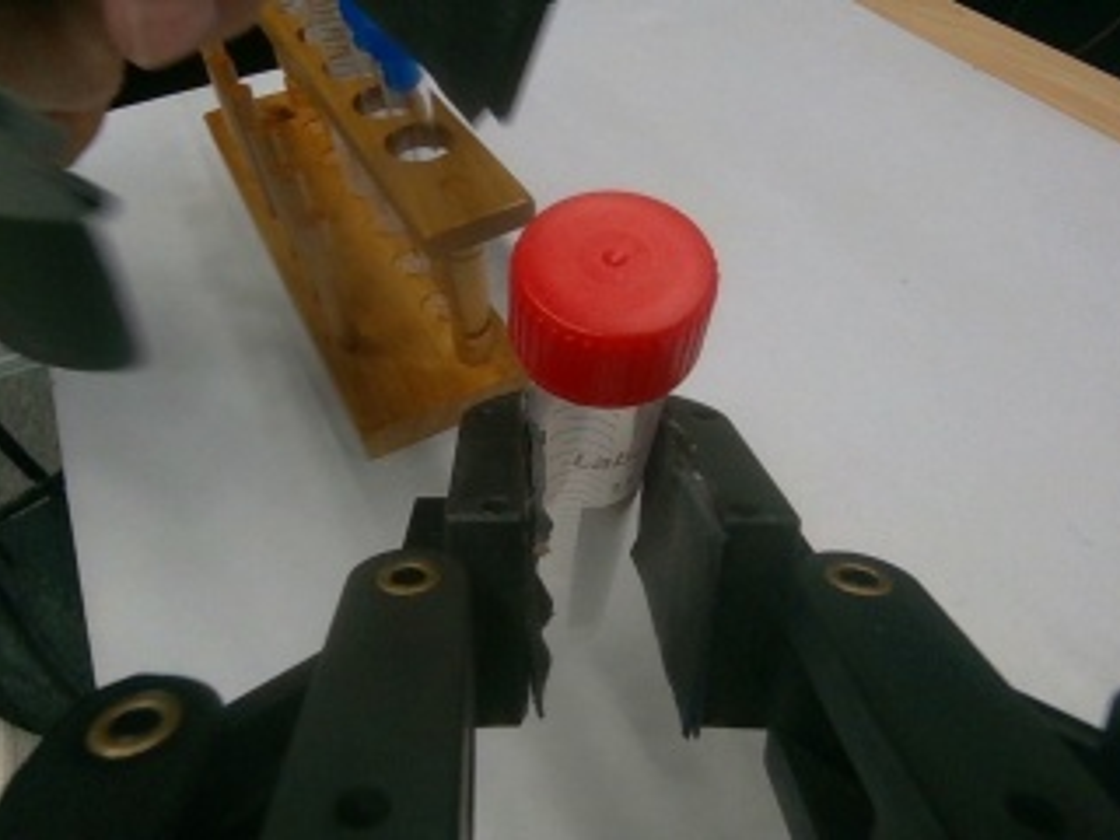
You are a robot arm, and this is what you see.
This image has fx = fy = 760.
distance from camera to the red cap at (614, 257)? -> Roughly 0.064 meters.
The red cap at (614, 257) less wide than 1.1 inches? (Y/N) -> Y
